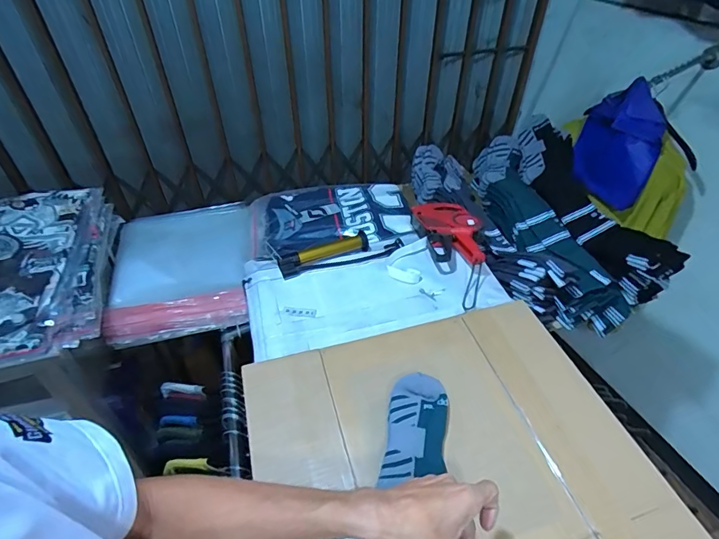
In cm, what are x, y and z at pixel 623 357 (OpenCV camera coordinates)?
(99.4, 33.3, 161.0)

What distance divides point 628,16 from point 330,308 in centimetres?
158.0

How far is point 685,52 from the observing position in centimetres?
136.1

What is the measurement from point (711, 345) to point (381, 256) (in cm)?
124.8

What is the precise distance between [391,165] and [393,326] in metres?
1.463

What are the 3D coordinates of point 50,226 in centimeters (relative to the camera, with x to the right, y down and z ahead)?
(-56.1, -7.8, 77.7)

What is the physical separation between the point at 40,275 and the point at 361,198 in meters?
0.667

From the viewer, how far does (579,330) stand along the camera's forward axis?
5.570 ft

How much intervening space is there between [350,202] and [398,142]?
3.790ft

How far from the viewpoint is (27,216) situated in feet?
2.586

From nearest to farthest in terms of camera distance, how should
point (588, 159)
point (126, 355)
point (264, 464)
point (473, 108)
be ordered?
point (264, 464)
point (126, 355)
point (588, 159)
point (473, 108)

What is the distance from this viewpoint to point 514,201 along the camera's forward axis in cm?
107.0

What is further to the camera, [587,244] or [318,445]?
[587,244]

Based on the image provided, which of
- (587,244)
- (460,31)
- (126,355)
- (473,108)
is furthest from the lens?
(473,108)

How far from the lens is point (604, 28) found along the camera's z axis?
159.2cm

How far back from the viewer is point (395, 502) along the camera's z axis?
401mm

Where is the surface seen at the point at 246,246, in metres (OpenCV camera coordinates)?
(-0.280, -0.056, 1.060)

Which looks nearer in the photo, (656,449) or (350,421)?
(350,421)

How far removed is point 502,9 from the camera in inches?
71.22

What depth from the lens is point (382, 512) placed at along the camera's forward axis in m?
0.393

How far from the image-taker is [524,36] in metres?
1.848

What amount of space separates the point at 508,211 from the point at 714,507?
120.5cm

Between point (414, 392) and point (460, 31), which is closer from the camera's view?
point (414, 392)
